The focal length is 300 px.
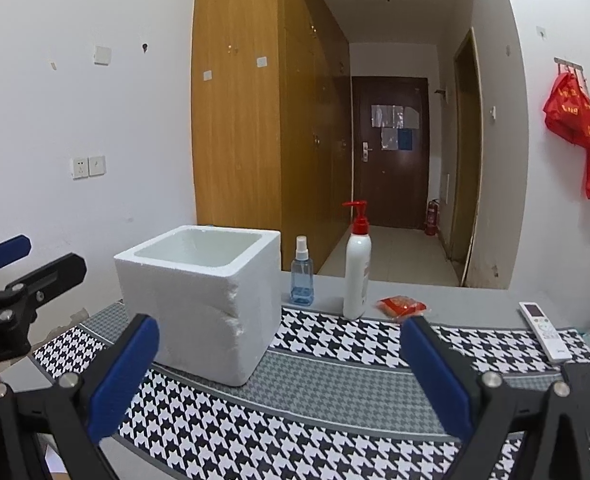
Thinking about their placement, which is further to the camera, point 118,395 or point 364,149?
point 364,149

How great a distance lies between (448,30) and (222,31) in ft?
7.880

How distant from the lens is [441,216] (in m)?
3.297

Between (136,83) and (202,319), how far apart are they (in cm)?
140.4

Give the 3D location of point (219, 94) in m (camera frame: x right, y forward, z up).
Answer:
(-0.429, 1.517, 0.848)

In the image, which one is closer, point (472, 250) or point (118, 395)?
point (118, 395)

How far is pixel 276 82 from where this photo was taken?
139.5 centimetres

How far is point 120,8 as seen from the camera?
90.7 centimetres

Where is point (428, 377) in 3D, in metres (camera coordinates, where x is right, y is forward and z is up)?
(0.046, 0.084, -0.046)

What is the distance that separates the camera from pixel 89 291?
3.526 feet

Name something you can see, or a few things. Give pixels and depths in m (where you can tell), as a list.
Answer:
- white pump bottle [356, 266]: 0.461 m
- white remote [544, 331]
- red packet [402, 305]: 0.483 m
- blue spray bottle [301, 273]: 0.534 m

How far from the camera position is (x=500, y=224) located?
4.533 feet

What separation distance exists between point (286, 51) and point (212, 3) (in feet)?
2.034

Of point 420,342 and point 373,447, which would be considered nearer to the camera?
point 420,342

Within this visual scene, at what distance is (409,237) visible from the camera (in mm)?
3424

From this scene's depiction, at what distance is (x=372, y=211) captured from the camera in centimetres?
392.7

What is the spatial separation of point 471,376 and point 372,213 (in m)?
4.015

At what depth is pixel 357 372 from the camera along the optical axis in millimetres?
363
